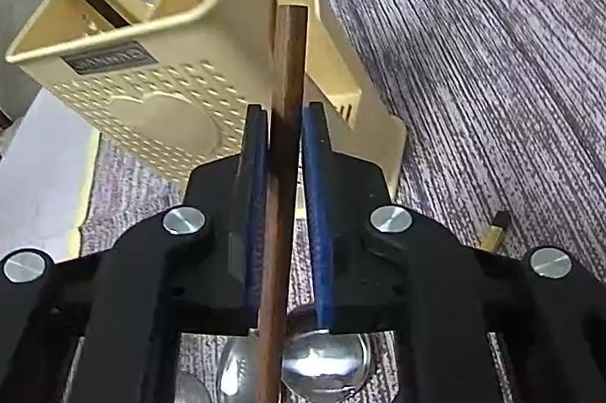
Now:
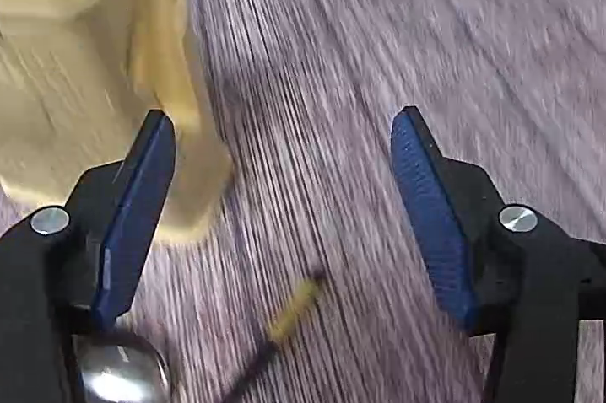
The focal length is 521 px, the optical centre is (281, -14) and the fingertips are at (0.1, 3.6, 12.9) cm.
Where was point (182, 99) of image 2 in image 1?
[340, 80]
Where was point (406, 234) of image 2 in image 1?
[580, 159]
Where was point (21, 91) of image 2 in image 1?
[190, 110]
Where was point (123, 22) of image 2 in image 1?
[263, 21]
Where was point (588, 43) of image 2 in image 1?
out of view
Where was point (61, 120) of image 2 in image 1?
[231, 127]
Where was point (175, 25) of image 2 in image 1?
[315, 11]
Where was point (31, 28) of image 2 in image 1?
[174, 44]
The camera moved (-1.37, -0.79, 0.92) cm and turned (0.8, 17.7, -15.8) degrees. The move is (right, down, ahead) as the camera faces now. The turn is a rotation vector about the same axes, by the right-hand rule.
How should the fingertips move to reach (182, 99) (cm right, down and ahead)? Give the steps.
In image 1: (340, 80)
Lens distortion: too large to triangulate
Depth ≈ 21.0 cm
Right of the camera ≈ -4.1 cm
Down from the camera ≈ 4.7 cm
From the fingertips = (right, down, depth) - fingertips = (-4.1, 4.7, 21.0) - (0.1, 3.6, 12.9) = (-4.2, 1.1, 8.1) cm
Would the fingertips close on that exact spot? no
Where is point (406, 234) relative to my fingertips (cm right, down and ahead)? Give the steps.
In image 1: (580, 159)
Lens distortion: too large to triangulate
Depth ≈ 21.6 cm
Right of the camera ≈ 5.8 cm
Down from the camera ≈ 11.5 cm
From the fingertips = (right, down, depth) - fingertips = (5.8, 11.5, 21.6) - (0.1, 3.6, 12.9) = (5.7, 7.9, 8.7) cm
Would the fingertips close on that exact spot? no
